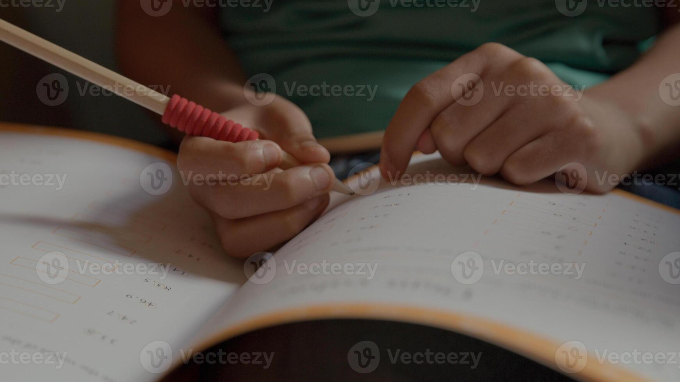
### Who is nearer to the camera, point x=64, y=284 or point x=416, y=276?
Point x=416, y=276

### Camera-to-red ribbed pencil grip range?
22.1 cm

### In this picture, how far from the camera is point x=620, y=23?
29.4 cm

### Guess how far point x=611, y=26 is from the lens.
29.3 cm

